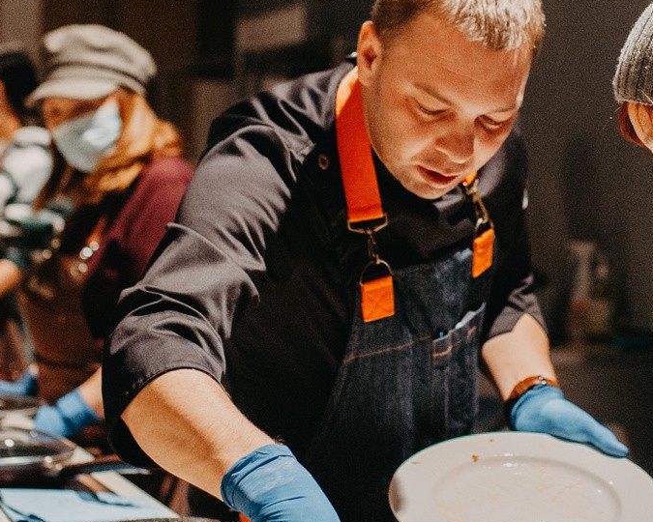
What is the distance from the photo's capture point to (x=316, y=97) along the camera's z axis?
1.97m

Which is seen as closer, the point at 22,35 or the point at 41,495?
the point at 41,495

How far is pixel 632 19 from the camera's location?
3.95 meters

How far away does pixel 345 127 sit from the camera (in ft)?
6.23

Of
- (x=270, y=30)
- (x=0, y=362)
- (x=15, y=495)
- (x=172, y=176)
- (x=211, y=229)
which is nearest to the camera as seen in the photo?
(x=211, y=229)

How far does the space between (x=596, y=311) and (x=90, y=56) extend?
5.84 ft

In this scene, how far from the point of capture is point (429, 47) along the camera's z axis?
1741mm

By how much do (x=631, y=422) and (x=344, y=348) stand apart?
7.38 feet

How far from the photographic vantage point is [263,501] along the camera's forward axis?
1.39 meters

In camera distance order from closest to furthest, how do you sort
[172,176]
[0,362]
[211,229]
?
[211,229], [172,176], [0,362]

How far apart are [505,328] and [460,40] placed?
69cm

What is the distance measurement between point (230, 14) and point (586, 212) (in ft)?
14.8

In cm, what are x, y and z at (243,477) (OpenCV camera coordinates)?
(-10, 25, 143)

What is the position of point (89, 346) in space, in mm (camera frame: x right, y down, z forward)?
(-610, 222, 3243)

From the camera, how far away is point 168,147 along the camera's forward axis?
319cm

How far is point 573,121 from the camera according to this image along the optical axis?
4379 mm

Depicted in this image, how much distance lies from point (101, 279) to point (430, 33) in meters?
1.48

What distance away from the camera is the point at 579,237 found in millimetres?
4390

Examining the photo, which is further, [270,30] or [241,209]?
[270,30]

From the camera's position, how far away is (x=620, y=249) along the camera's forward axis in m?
4.15

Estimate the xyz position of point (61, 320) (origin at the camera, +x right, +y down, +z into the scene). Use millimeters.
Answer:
(-680, 155, 3239)

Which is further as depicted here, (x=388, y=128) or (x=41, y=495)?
(x=41, y=495)

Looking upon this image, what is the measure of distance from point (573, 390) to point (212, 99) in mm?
4644
